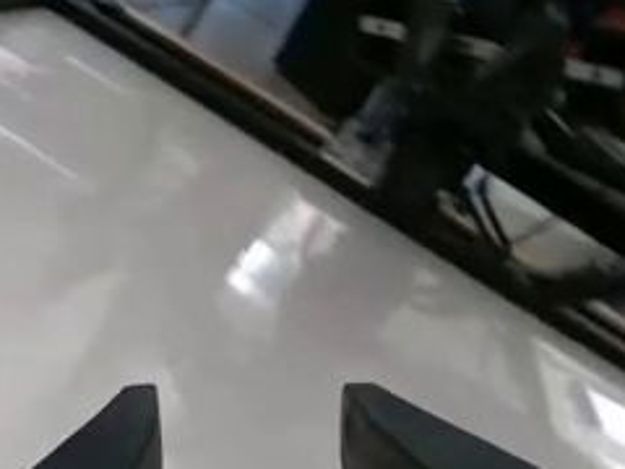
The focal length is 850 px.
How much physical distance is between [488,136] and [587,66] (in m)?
0.14

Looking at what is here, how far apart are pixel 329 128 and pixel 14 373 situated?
0.52 metres

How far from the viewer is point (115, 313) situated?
38.2 cm

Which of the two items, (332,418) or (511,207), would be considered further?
(511,207)

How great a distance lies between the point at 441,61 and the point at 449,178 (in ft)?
0.50

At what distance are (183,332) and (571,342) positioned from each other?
16.01 inches

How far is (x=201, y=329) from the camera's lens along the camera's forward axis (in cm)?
41.3

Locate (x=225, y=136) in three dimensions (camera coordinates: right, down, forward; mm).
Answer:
(-73, -78, 683)

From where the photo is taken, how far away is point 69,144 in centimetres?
51.1

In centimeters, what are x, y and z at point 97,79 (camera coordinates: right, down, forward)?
(-16.6, -11.9, 63.8)

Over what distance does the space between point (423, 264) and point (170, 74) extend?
0.27m

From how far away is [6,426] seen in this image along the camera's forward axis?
28.1 centimetres

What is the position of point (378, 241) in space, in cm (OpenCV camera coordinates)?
(4.7, 0.6, 66.5)

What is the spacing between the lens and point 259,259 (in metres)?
0.52

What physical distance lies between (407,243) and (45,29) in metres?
0.34

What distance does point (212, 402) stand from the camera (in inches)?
14.44

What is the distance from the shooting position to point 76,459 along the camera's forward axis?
3.00 inches

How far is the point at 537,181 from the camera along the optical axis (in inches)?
39.31

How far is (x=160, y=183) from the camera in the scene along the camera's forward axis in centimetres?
53.5
